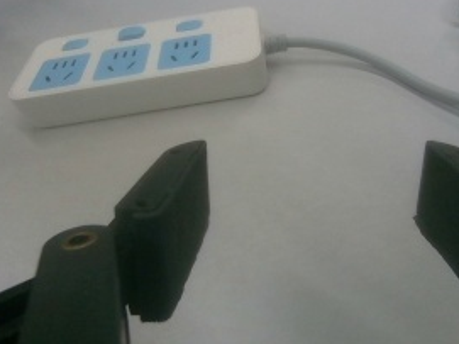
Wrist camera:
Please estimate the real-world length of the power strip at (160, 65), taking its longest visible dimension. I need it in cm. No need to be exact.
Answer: 17 centimeters
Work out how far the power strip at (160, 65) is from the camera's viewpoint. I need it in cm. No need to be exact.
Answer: 23 centimeters
